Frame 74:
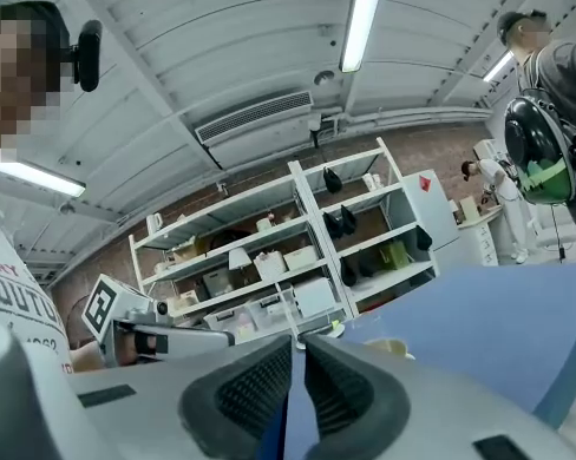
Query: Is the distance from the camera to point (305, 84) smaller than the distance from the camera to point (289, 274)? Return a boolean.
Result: False
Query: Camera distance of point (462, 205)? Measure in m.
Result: Roughly 2.06 m.
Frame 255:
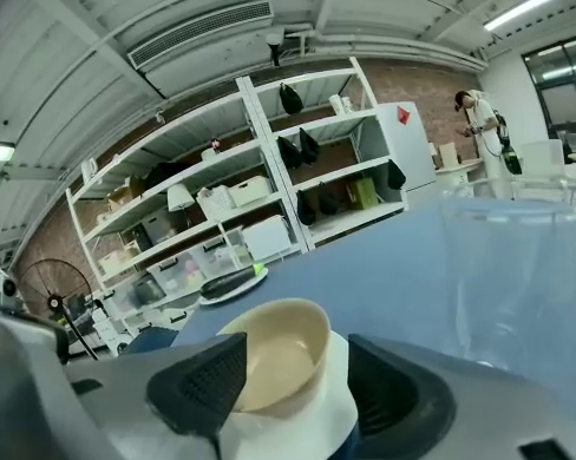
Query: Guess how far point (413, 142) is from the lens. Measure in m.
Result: Roughly 1.37 m.
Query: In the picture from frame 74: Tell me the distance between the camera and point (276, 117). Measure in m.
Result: Roughly 1.80 m.
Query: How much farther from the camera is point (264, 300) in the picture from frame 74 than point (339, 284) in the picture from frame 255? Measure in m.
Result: 1.10 m.
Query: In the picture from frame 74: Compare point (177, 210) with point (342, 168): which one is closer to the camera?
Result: Point (342, 168).
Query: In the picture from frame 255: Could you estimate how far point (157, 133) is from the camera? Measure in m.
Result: Roughly 1.13 m.
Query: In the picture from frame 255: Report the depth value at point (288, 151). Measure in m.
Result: Roughly 1.23 m.
